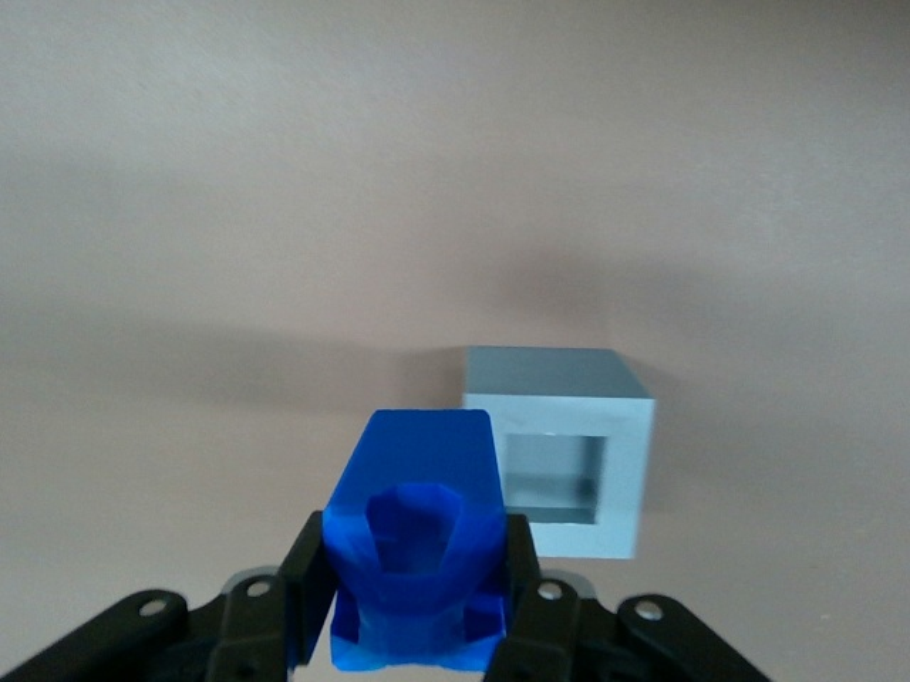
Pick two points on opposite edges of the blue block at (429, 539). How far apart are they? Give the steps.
Real size ≈ 4.5 cm
Endpoints: (324, 539), (505, 539)
Size in the image = 505 − 324 = 181 px
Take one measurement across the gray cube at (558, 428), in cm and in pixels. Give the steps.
Real size ≈ 11.4 cm
Endpoints: (554, 556), (561, 349)
Size in the image = √((561 − 554)² + (556 − 349)²) = 207 px
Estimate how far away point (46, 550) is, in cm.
37.6
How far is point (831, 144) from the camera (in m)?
0.30
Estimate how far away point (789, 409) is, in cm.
34.4
